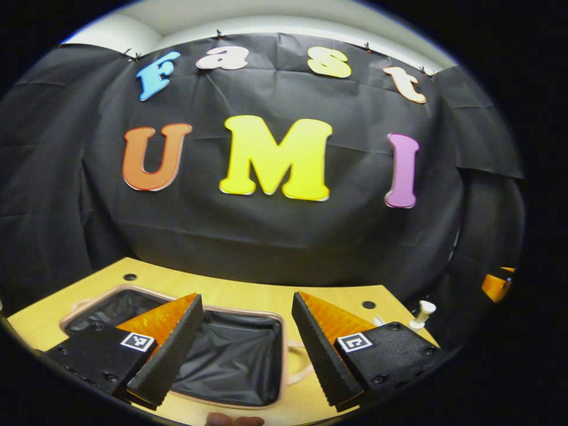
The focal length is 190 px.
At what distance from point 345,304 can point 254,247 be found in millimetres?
372

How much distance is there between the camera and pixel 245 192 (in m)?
0.56

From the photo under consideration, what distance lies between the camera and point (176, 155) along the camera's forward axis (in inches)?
20.55

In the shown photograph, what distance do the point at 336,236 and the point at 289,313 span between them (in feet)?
1.01

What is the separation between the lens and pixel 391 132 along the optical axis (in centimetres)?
57.0

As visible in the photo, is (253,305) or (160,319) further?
(253,305)

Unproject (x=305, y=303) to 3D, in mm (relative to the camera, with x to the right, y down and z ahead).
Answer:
(17, 71, 116)

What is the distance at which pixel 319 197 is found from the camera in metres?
0.57

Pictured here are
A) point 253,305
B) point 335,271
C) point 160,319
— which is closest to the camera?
point 160,319

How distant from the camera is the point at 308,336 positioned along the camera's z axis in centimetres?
8.9

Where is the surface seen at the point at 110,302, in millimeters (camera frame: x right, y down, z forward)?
(-375, 235, 234)

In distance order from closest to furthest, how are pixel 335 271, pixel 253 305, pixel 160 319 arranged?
pixel 160 319 < pixel 253 305 < pixel 335 271

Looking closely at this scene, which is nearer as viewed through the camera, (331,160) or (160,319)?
(160,319)

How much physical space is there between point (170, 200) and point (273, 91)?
0.56 metres

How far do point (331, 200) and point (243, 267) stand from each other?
1.253ft

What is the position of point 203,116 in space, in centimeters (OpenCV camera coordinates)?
(-25.7, -37.8, 51.5)

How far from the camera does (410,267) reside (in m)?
0.64

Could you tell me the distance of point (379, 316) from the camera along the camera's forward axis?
44.8cm

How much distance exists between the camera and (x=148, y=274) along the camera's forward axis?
484 millimetres

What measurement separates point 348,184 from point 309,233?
0.724ft

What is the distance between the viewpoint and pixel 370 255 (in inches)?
24.50

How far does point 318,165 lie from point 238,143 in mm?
260

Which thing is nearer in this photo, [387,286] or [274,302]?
[274,302]
